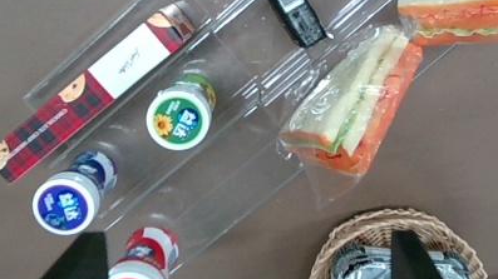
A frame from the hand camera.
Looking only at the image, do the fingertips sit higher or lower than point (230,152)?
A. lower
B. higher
A.
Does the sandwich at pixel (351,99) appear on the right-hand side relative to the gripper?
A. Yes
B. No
A.
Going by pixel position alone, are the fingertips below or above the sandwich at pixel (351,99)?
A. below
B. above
A.
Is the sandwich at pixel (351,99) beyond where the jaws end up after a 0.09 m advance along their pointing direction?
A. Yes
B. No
A.
